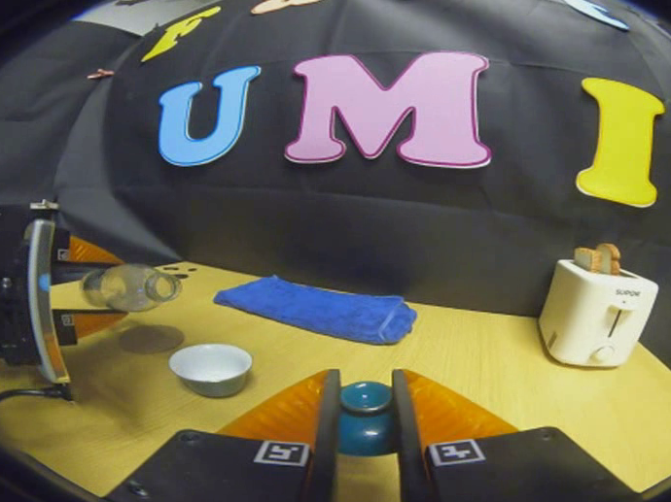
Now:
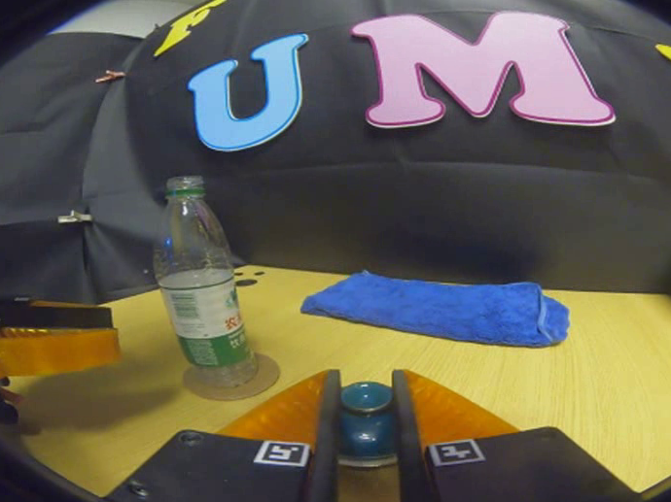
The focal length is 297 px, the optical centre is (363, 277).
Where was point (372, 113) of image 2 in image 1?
[290, 148]
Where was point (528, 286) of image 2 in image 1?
[396, 299]
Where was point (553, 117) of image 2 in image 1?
[431, 160]
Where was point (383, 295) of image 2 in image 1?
[275, 296]
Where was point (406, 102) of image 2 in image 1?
[316, 141]
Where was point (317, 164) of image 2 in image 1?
[244, 186]
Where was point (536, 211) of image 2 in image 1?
[409, 237]
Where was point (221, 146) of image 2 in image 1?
[174, 160]
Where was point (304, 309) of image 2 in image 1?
[215, 300]
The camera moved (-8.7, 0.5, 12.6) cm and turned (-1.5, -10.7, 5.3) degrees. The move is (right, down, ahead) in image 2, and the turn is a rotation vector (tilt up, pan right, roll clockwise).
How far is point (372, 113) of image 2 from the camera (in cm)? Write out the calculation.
In image 1: (290, 148)
Lens distortion: too large to triangulate
Depth by eye ≈ 38.5 cm
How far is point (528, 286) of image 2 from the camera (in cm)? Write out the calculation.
In image 1: (396, 299)
Lens distortion: too large to triangulate
Depth by eye ≈ 37.9 cm
